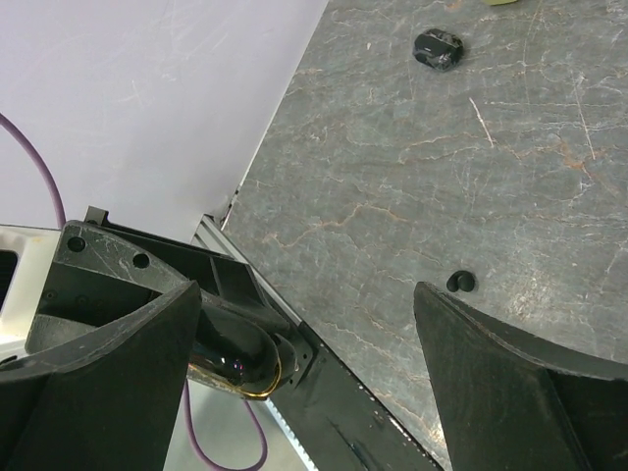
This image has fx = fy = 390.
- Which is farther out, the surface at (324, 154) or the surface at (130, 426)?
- the surface at (324, 154)
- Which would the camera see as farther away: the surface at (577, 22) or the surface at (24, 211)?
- the surface at (24, 211)
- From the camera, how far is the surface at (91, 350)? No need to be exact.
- around 0.08 metres
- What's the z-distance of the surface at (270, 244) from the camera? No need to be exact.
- around 0.61 metres
